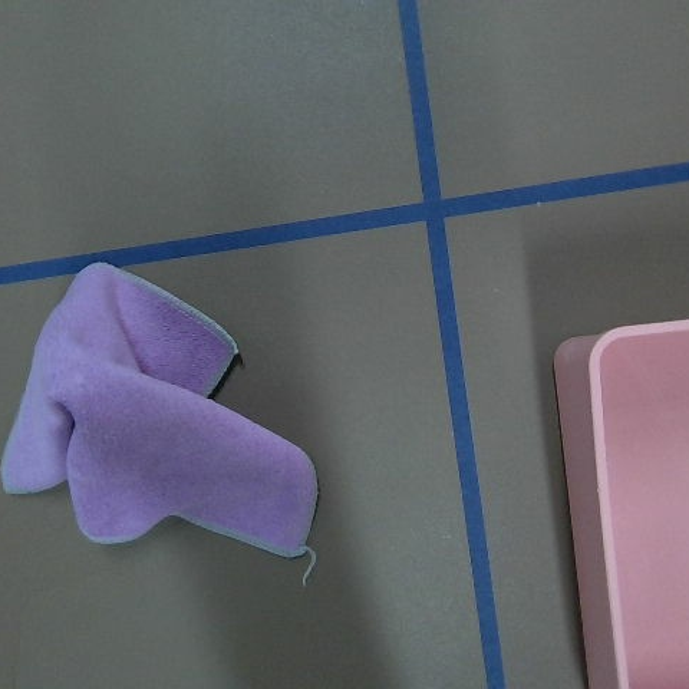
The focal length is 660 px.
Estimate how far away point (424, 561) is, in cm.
37.6
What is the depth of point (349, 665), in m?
0.38
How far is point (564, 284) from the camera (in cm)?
36.4
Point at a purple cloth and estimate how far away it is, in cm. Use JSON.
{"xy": [116, 419], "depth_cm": 30.1}
